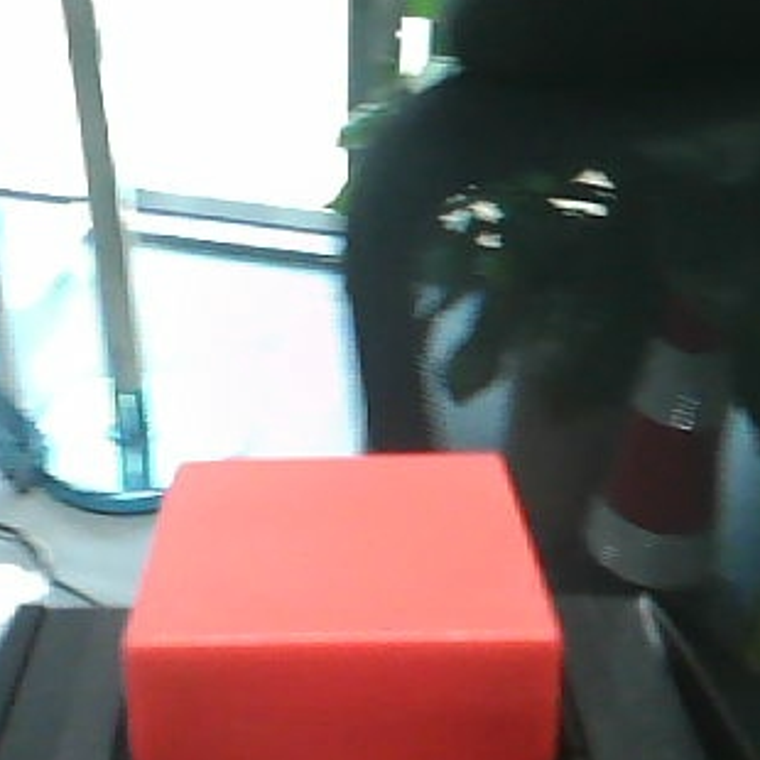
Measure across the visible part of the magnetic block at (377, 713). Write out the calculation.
Physical span ≈ 3.4 cm
Endpoints: (128, 713), (562, 713)
Apparent span = 562 - 128 = 434 px
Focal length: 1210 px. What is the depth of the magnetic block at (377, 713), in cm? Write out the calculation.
Distance from the camera = focal length × physical span / apparent span = 1210 × 3.4 / 434 = 9.5 cm
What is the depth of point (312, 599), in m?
0.098
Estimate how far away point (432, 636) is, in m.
0.093
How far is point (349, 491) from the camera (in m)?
0.116
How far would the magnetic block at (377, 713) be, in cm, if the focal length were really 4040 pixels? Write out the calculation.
Distance from the camera = focal length × physical span / apparent span = 4040 × 3.4 / 434 = 31.6 cm
